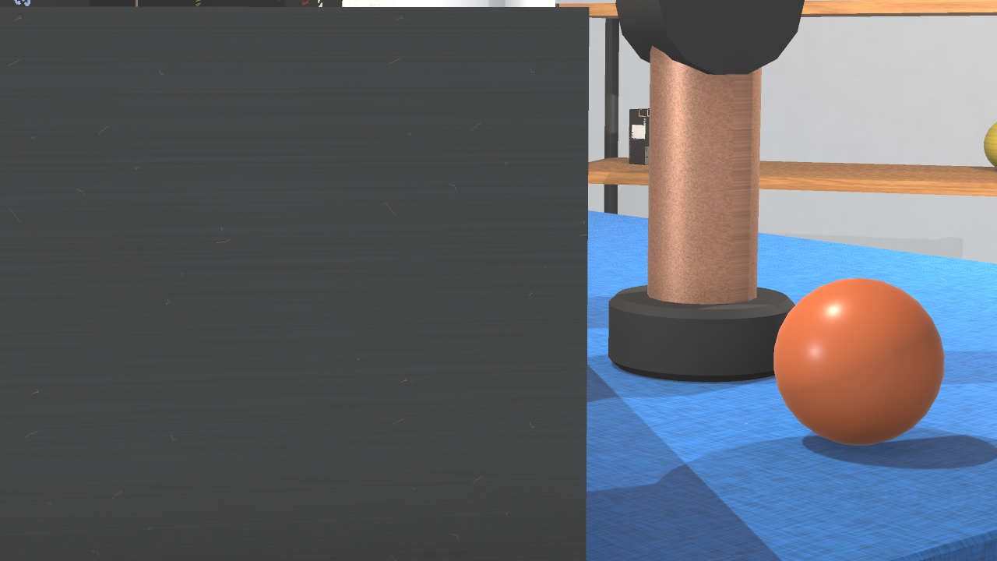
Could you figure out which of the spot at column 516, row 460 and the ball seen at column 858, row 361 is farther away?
The ball seen at column 858, row 361, I'd say.
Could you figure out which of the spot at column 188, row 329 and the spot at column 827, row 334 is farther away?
The spot at column 827, row 334, I'd say.
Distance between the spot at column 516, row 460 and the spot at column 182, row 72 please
My estimate is 5.8in.
